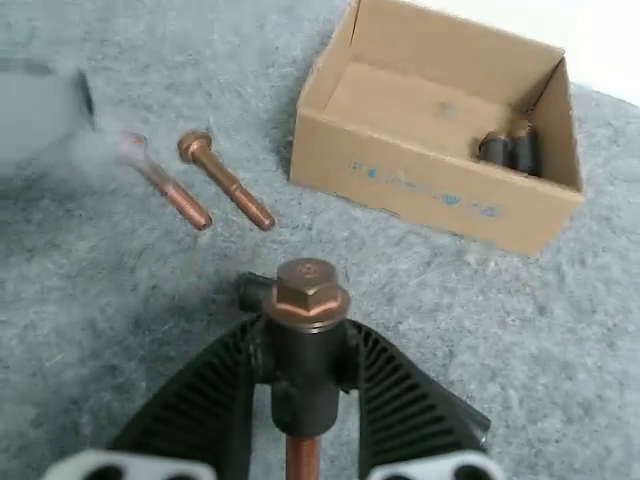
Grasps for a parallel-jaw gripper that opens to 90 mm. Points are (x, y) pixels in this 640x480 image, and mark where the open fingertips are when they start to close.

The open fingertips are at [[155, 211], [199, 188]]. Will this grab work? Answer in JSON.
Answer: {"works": true}

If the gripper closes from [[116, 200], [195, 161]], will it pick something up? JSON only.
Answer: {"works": false, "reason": "blocked"}

